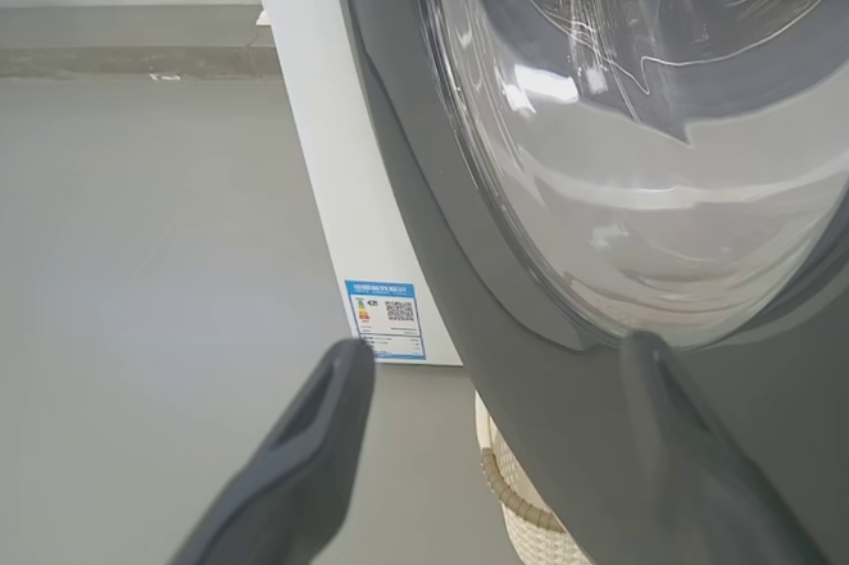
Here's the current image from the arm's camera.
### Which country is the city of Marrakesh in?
Marrakesh is in Morocco.

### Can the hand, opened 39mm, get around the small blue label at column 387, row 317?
No

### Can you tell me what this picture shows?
A gripper's two dark fingers reach toward a grey appliance door with a round, clear window, with a white panel bearing a blue-and-white sticker and a pale woven basket nearby.

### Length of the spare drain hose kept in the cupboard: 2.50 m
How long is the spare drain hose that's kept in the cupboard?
The spare drain hose is 2.50 m long.

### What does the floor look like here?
Plain, smooth and grey

